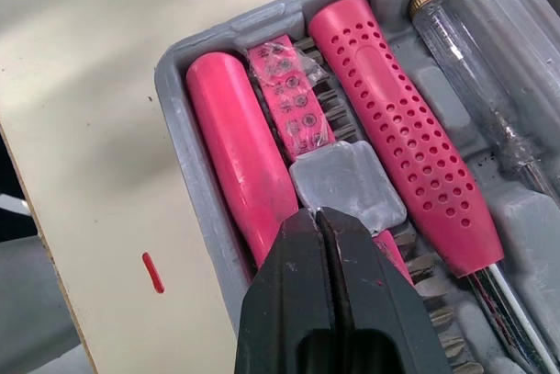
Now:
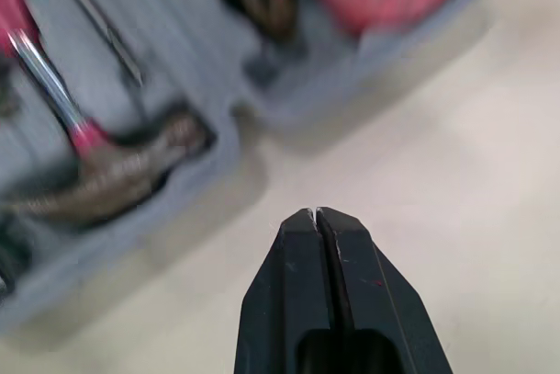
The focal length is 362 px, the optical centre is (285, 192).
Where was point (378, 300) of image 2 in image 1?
on the gripper
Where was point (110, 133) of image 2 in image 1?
out of view
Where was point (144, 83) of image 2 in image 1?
out of view
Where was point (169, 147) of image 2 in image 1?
out of view
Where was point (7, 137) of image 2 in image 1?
hidden
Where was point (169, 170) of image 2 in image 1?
out of view
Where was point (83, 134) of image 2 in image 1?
out of view
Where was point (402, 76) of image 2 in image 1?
out of view
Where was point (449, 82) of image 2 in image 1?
out of view
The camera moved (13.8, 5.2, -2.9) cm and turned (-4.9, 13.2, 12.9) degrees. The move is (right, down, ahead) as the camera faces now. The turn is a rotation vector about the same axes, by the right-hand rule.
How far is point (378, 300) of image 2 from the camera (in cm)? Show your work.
Match in image 1: it moves with the camera, so can't triangulate
Estimated depth: about 6.1 cm
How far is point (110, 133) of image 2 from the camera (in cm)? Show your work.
Match in image 1: out of view, so can't triangulate
Estimated depth: about 13.7 cm
